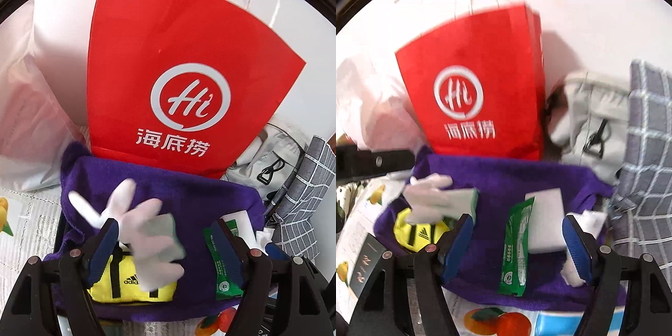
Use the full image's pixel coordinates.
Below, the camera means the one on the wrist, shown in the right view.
Prompt: Say the depth of the crumpled white tissue @ (592, 221). Report lengths in inches.
Response: 6.0 in

Prompt: Quick one: depth of the white sponge block @ (546, 219)? Report lengths in inches.
Response: 6.9 in

Prompt: So how much further back is point (394, 113) than point (509, 262), then? Report lengths in inches.
Response: 4.2 in

Prompt: Tell me the distance from the camera to point (569, 173). Report lengths in inches.
Response: 9.1 in

Prompt: Is point (425, 158) farther from the camera than point (546, 48), or is it the other way around?
Response: point (425, 158)

